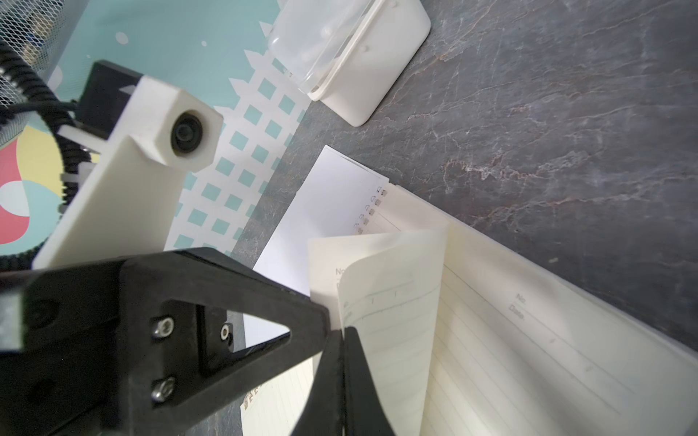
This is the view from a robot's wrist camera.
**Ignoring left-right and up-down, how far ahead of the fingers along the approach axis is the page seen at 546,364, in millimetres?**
7 mm

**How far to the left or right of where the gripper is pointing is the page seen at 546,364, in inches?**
3.5 in to the right

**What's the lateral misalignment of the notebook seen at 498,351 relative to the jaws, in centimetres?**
7.7 cm to the right

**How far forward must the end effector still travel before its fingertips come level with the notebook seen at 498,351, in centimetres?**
1.9 cm

